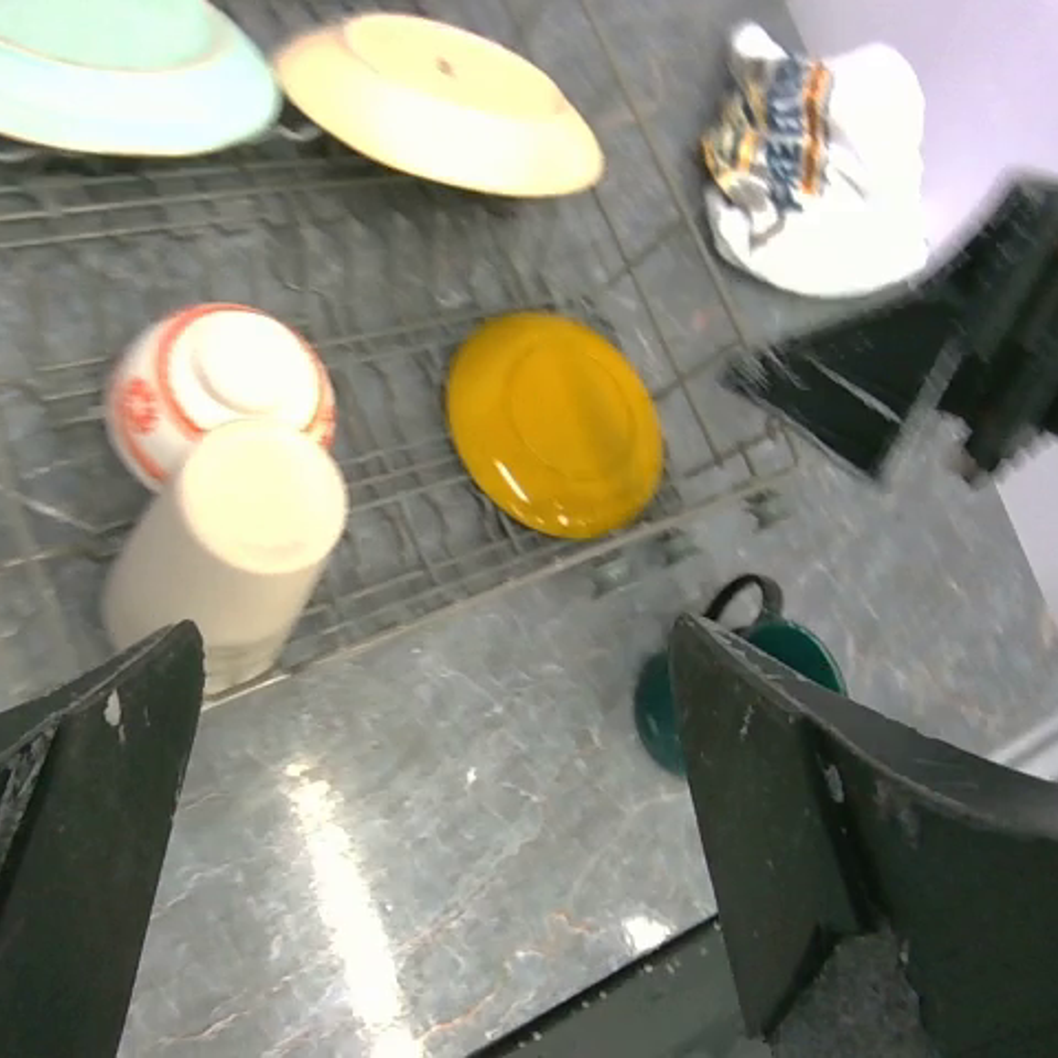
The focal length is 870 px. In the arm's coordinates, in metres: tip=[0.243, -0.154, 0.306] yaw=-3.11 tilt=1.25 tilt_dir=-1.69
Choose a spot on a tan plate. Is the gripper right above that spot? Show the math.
Tan plate: at (424, 98)
Spot straight below the gripper: (190, 767)
Error right in the picture ≈ 0.074 m
Error up in the picture ≈ 0.335 m
Picture right, in the arm's axes = (cos(yaw), sin(yaw)) = (cos(-3.11), sin(-3.11)) = (-1.000, -0.032)
Picture up, in the arm's axes = (-sin(yaw), cos(yaw)) = (0.032, -1.000)
Move = error right × picture right + error up × picture up = 0.074 × (-1.000, -0.032) + 0.335 × (0.032, -1.000) = (-0.063, -0.337) m
New position = tip + move = (0.243, -0.154) + (-0.063, -0.337) = (0.180, -0.491) m
Length of the move = √((-0.063)² + (-0.337)²) = 0.343 m
Lined up (within 0.02 m)? 0.343 ≥ 0.02, so no
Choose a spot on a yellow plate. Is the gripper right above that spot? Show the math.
Yellow plate: at (552, 417)
Spot straight below the gripper: (190, 767)
Error right in the picture ≈ 0.186 m
Error up in the picture ≈ 0.203 m
Picture right, in the arm's axes = (cos(yaw), sin(yaw)) = (cos(-3.11), sin(-3.11)) = (-1.000, -0.032)
Picture up, in the arm's axes = (-sin(yaw), cos(yaw)) = (0.032, -1.000)
Move = error right × picture right + error up × picture up = 0.186 × (-1.000, -0.032) + 0.203 × (0.032, -1.000) = (-0.180, -0.209) m
New position = tip + move = (0.243, -0.154) + (-0.180, -0.209) = (0.063, -0.363) m
Length of the move = √((-0.180)² + (-0.209)²) = 0.276 m
Lined up (within 0.02 m)? 0.276 ≥ 0.02, so no
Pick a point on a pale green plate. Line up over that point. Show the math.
Pale green plate: at (95, 76)
Spot straight below the gripper: (190, 767)
Error right in the picture ≈ -0.084 m
Error up in the picture ≈ 0.300 m
Picture right, in the arm's axes = (cos(yaw), sin(yaw)) = (cos(-3.11), sin(-3.11)) = (-1.000, -0.032)
Picture up, in the arm's axes = (-sin(yaw), cos(yaw)) = (0.032, -1.000)
Move = error right × picture right + error up × picture up = -0.084 × (-1.000, -0.032) + 0.300 × (0.032, -1.000) = (0.094, -0.297) m
New position = tip + move = (0.243, -0.154) + (0.094, -0.297) = (0.337, -0.451) m
Length of the move = √(0.094² + (-0.297)²) = 0.312 m
Lined up to begin with (within 0.02 m)? 0.312 ≥ 0.02, so no
